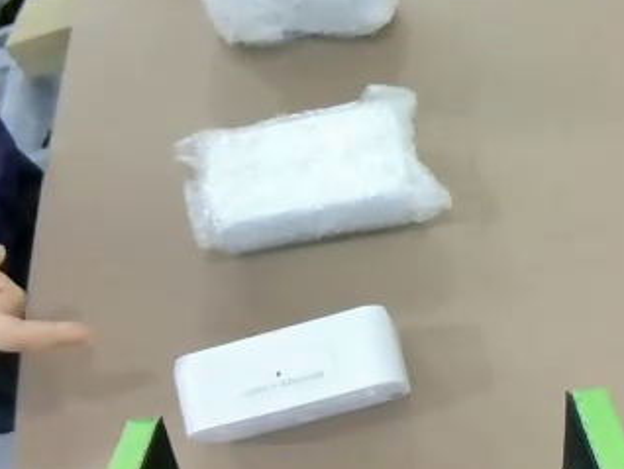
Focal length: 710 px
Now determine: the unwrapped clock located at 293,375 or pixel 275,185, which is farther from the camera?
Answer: Probably pixel 275,185.
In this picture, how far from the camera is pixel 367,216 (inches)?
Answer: Somewhere near 18.7 inches.
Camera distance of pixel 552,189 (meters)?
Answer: Pixel 552,189 sits about 0.483 meters away.
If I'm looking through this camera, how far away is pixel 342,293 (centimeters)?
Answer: 49.0 centimeters or so.
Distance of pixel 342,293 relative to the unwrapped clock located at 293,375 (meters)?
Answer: Approximately 0.104 meters.
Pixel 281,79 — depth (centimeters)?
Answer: I'd say 57.3 centimeters.
